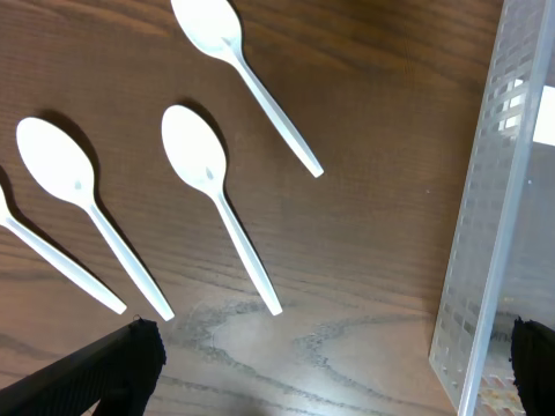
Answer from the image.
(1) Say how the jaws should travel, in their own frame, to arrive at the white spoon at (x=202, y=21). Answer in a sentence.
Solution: Travel 90 mm left, 75 mm up and 222 mm forward.
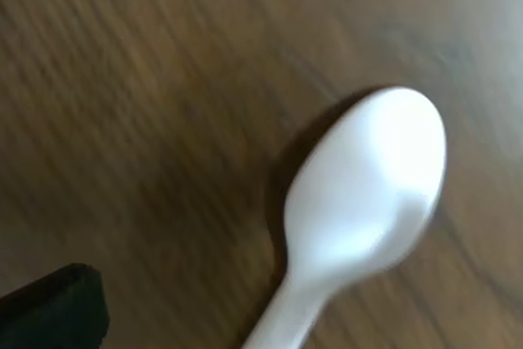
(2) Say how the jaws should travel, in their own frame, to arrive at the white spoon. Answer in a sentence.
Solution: Travel 7 mm right, 4 mm up and 39 mm forward.
